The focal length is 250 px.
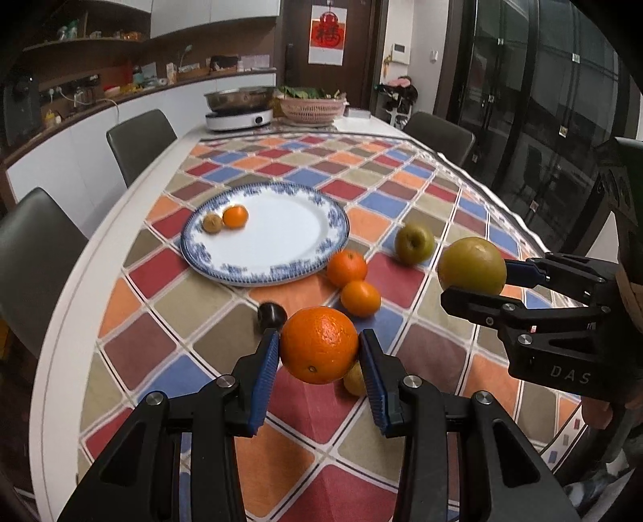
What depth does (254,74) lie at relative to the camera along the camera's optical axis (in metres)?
1.362

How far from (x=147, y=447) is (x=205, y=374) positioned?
0.489ft

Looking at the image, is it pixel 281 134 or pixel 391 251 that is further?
pixel 281 134

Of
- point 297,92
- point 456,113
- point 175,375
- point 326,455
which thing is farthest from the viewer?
point 456,113

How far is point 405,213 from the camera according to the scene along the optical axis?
0.368 m

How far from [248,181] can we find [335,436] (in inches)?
16.25

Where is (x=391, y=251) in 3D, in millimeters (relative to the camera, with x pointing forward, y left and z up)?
(297, -90, 26)

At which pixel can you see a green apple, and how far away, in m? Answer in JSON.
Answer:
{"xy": [414, 243], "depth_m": 0.262}

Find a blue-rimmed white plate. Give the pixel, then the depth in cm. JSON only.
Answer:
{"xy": [281, 261], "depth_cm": 27.0}

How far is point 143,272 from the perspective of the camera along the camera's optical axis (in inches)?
9.79

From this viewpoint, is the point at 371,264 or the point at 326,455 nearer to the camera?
the point at 326,455

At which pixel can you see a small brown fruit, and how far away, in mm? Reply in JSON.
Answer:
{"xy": [211, 223], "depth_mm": 288}

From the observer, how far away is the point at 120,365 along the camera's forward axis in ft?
0.543

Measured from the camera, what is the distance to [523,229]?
399mm

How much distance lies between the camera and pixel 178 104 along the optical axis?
4.402 ft

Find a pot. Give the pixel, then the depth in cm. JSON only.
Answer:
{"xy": [238, 107], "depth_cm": 64.4}

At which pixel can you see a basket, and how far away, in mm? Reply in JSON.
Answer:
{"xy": [311, 108], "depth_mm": 668}

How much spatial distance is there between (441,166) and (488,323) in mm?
625

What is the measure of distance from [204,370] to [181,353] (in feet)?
0.095

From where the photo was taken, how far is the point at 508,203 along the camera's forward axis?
1.195 m

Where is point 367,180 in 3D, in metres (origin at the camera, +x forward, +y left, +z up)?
(0.445, -0.093, 0.179)

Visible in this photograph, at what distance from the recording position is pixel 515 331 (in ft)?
0.296
